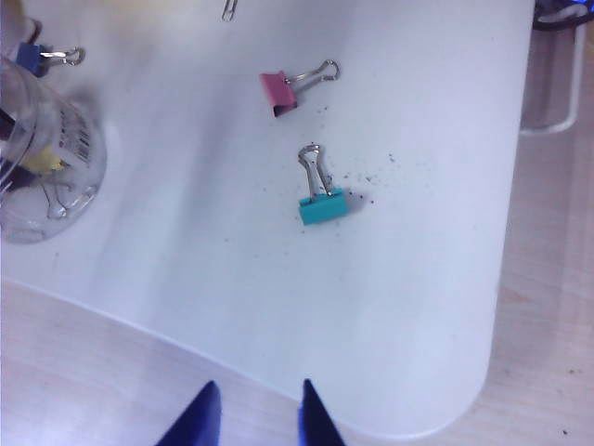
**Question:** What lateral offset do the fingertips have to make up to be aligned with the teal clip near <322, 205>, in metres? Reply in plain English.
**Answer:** In the left-right direction, the teal clip near <322, 205> is displaced from the claw by 0.017 metres to the right.

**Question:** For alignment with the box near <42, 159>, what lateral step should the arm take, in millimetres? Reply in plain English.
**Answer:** Compared with the fingertips, the box near <42, 159> sits off to the side by 149 millimetres to the left.

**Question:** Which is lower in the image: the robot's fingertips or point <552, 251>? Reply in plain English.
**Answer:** The robot's fingertips are lower in the image.

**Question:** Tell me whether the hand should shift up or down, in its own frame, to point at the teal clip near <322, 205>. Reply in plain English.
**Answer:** To aim directly at the teal clip near <322, 205>, the end effector must shift, in its own frame, down.

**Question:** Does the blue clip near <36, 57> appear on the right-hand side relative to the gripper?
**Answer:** no

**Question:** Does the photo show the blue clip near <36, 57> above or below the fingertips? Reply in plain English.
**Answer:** In the photo, the blue clip near <36, 57> is above the fingertips.

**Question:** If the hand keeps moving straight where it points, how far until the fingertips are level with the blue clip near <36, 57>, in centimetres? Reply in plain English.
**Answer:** The blue clip near <36, 57> lies ahead of the gripper tips, along the gripper axis, by 26.2 centimetres.

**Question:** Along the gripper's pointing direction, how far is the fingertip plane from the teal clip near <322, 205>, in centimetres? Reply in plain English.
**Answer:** Moving straight along its axis, the tool tip reaches the level of the teal clip near <322, 205> after 13.8 centimetres.

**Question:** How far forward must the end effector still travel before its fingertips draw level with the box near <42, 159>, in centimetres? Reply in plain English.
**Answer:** Along where the gripper points, the separation between its tips and the box near <42, 159> is 16.8 centimetres.

